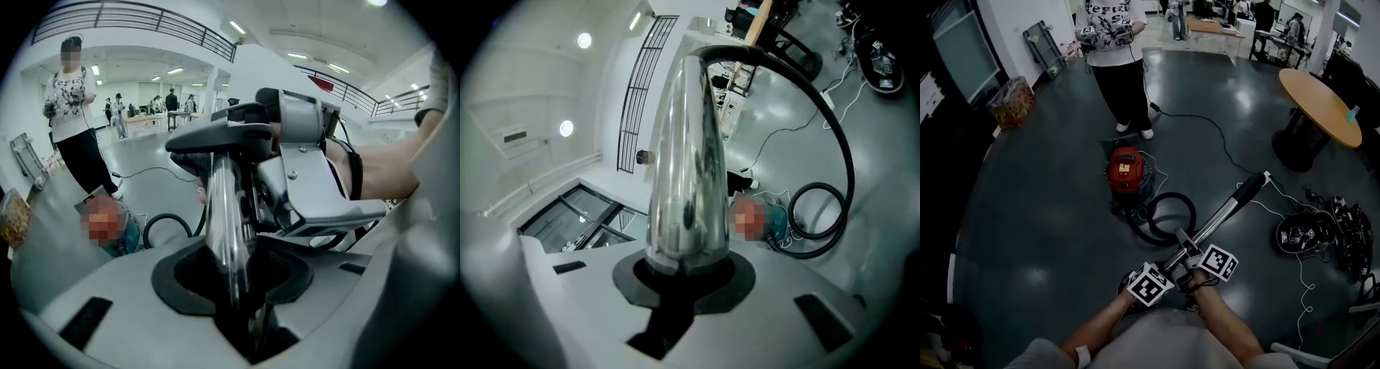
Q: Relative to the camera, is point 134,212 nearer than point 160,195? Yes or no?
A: Yes.
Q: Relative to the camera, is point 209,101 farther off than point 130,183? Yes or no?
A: Yes.
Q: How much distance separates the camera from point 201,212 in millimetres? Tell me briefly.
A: Close to 1064 mm.
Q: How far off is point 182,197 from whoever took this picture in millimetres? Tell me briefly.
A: Point 182,197 sits about 1162 mm away.
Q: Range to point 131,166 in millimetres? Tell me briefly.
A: Point 131,166 sits about 1364 mm away.
